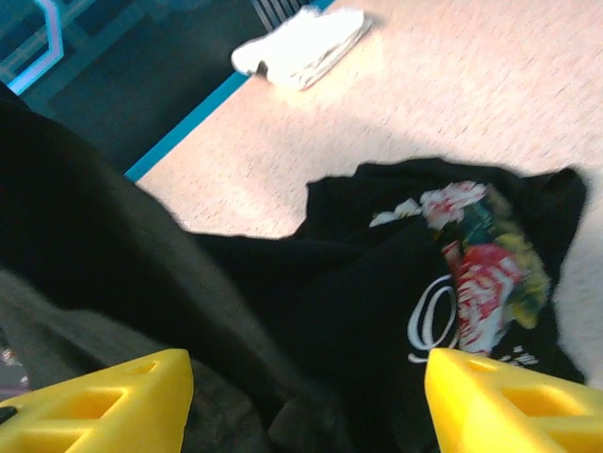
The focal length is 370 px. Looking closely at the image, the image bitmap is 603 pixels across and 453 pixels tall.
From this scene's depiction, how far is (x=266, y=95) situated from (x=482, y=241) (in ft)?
1.606

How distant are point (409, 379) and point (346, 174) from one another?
0.925ft

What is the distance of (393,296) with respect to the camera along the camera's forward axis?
23.5 centimetres

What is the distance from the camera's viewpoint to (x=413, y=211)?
318 millimetres

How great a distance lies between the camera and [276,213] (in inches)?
18.55

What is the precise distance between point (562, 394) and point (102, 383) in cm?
8.7

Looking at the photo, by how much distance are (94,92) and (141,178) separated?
164 millimetres

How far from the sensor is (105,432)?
2.24 inches

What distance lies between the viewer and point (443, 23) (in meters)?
0.528

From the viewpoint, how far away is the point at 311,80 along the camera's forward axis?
57.8cm

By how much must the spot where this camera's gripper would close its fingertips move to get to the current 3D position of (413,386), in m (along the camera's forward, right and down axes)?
(0.128, 0.065, 0.059)

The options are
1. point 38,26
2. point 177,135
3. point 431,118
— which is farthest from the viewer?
point 177,135

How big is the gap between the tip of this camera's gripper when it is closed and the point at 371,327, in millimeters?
140

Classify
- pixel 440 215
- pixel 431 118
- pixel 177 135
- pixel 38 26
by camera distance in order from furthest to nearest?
pixel 177 135 > pixel 38 26 > pixel 431 118 > pixel 440 215

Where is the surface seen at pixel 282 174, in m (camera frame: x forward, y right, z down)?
(0.506, -0.028, -0.077)

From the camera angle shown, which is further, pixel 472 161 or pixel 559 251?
pixel 472 161

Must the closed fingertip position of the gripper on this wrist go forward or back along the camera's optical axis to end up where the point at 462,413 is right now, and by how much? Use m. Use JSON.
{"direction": "back", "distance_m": 0.020}

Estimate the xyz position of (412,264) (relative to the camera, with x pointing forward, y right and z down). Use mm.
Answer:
(247, 73, 23)

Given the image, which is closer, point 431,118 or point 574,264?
point 574,264

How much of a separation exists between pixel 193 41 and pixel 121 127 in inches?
8.31

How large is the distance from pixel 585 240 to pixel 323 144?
1.024 ft

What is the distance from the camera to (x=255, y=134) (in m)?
0.584

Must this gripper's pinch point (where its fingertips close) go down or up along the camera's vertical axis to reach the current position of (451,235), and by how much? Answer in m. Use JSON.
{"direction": "up", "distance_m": 0.031}

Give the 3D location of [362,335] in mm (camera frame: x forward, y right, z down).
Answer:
(221, 36, 63)

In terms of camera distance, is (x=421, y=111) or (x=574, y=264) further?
(x=421, y=111)

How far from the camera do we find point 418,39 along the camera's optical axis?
1.749 feet

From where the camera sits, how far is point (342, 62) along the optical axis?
1.915 ft
